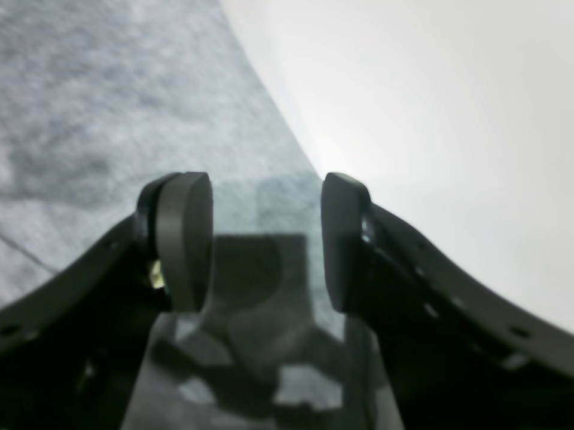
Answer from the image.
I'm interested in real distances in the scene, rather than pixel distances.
The distance separating pixel column 263, row 41 and pixel column 230, row 328 is roughly 4.4 inches.
The depth of pixel column 307, row 76 is 5.0 inches.
Taking depth into account, pixel column 307, row 76 and pixel column 310, row 28 are 0.7 inches apart.
Looking through the camera, pixel column 230, row 328 is about 5.0 inches away.
From the look of it, pixel column 238, row 253 is 5.0 inches from the camera.
The camera is separated from pixel column 310, row 28 by 5.0 inches.
